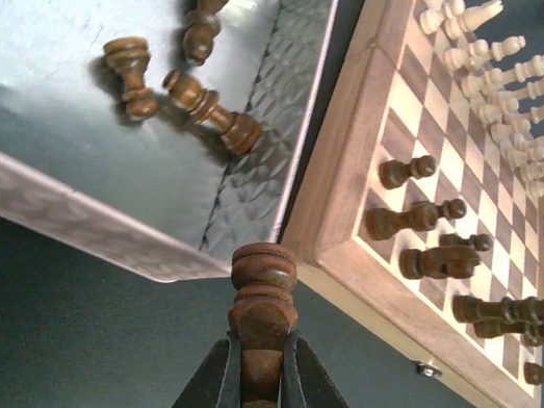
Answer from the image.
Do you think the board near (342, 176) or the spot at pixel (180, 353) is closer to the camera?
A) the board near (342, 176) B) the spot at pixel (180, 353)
B)
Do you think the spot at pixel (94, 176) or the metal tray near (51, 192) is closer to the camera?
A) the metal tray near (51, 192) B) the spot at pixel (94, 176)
A)
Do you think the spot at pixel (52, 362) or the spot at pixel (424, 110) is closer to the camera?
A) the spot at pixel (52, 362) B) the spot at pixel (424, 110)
A)
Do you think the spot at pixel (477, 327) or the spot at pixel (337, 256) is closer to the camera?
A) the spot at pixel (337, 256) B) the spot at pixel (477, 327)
A)
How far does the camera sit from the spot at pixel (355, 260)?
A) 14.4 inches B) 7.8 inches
B)
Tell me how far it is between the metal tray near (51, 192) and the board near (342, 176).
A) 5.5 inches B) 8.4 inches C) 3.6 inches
A)
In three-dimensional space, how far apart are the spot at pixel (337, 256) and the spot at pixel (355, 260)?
0.5 inches
